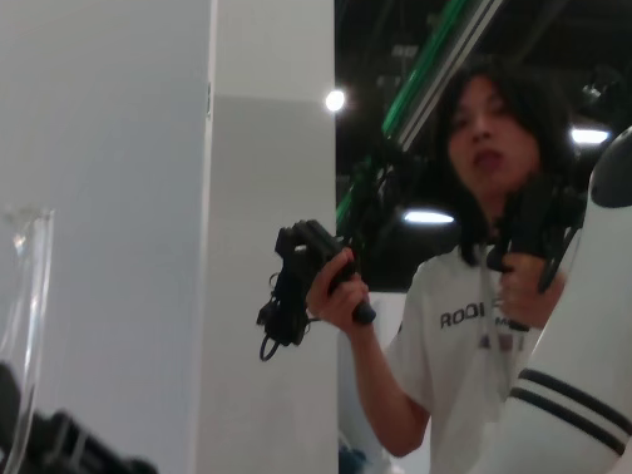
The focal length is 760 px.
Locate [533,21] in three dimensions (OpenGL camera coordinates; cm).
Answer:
(122.7, 121.9, -439.7)

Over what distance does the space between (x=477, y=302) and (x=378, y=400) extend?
210 mm

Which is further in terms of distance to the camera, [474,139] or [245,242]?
[245,242]

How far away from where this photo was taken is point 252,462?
5.802ft

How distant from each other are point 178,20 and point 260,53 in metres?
1.257

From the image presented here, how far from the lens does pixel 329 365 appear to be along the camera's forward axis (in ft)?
6.156

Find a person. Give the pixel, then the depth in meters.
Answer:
(479,297), 1.164 meters

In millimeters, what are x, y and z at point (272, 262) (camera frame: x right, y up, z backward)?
(-111, -66, -1948)

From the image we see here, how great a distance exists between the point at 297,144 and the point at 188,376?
134.9 centimetres

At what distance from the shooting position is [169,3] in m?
0.921

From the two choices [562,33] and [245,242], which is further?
[562,33]

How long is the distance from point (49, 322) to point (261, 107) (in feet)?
4.579

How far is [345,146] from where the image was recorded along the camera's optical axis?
6.253m

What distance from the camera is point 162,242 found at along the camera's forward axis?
32.33 inches

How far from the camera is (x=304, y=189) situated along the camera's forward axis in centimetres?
202.6

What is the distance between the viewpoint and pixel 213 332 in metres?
1.865

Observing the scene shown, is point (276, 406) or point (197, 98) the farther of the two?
point (276, 406)

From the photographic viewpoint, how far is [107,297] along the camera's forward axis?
0.792 m
